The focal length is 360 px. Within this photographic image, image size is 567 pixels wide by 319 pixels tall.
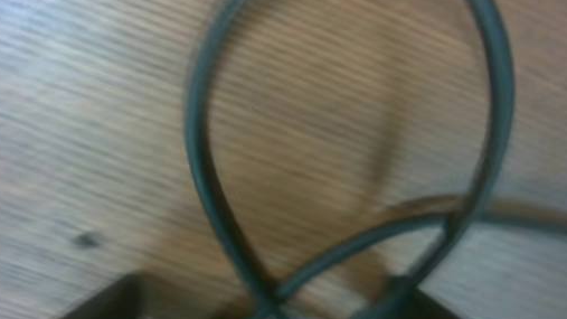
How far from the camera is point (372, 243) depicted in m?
0.099

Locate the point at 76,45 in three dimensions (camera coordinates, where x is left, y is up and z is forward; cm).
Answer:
(5.0, 2.8, 8.5)

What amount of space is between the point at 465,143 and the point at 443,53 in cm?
2.4

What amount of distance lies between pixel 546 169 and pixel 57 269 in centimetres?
13.3

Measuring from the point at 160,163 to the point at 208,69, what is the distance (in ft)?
0.088

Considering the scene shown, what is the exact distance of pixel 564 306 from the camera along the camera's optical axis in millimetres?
106

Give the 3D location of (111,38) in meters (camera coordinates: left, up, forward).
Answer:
(0.042, 0.029, 0.086)

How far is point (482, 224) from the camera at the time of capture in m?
0.100

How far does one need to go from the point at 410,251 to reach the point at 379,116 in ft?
0.123

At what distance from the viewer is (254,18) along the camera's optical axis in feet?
0.286

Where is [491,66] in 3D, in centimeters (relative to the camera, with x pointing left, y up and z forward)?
(-5.2, 2.3, 9.3)

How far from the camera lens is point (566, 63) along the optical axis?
94mm

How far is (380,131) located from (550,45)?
0.047 meters

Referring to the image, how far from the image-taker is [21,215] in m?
0.091

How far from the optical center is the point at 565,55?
0.307 feet

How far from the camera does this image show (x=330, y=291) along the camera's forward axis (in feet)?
0.329

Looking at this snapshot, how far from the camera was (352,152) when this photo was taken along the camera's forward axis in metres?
0.094

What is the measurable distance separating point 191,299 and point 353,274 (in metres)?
0.045
